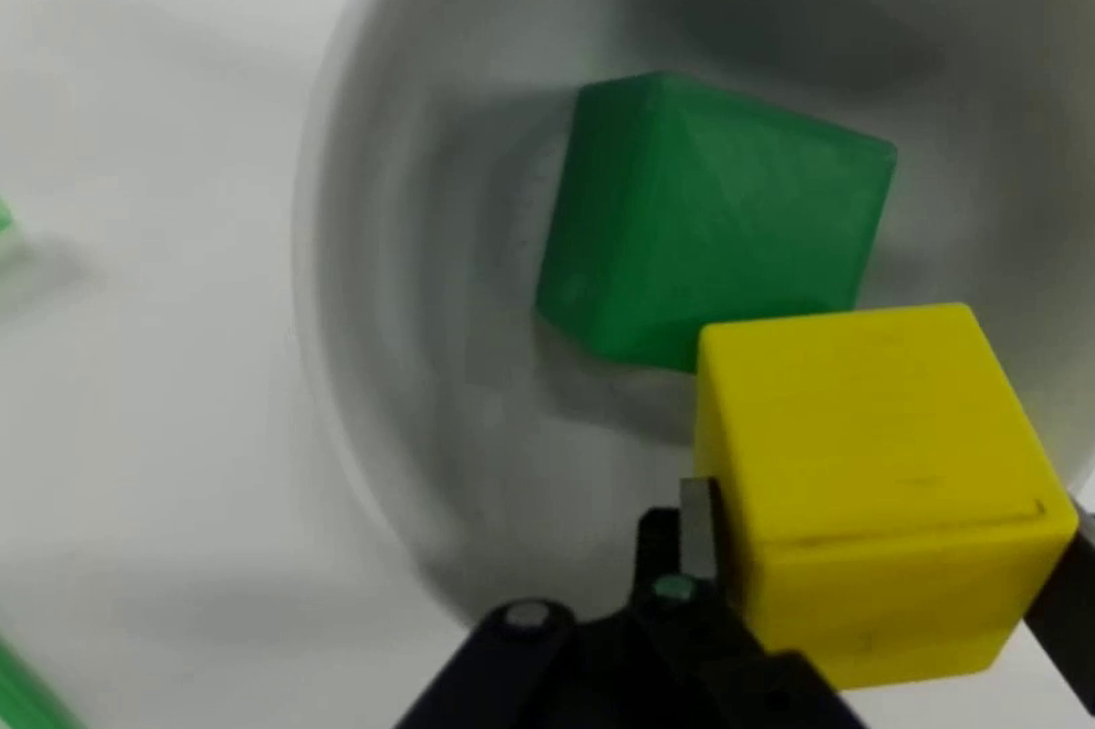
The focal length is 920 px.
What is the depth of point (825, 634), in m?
0.151
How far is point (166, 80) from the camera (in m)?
0.178
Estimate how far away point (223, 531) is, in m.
0.205
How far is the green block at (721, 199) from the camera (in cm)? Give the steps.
Actual span ≈ 5.0 cm
Edges: (686, 372), (743, 96)
Span in the image = √((743 - 686)² + (372 - 96)²) = 282 px
Depth = focal length × actual span / span in the image = 920 × 5.0 / 282 = 16.3 cm
